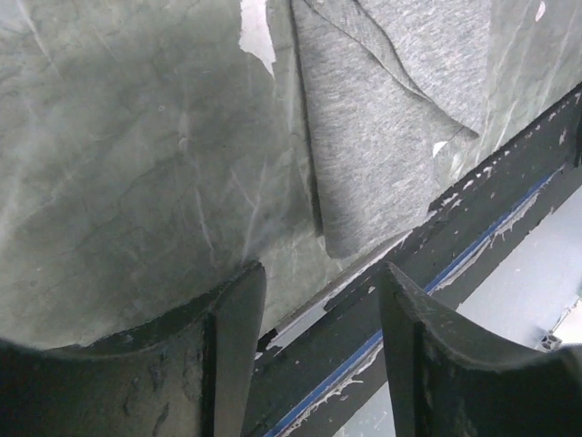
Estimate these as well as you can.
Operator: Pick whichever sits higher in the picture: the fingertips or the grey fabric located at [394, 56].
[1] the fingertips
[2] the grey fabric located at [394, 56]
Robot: [2] the grey fabric located at [394, 56]
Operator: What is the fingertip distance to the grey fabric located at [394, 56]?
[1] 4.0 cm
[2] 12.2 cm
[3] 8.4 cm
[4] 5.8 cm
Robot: [3] 8.4 cm
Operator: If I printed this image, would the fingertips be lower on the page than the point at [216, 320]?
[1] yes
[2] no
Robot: [2] no
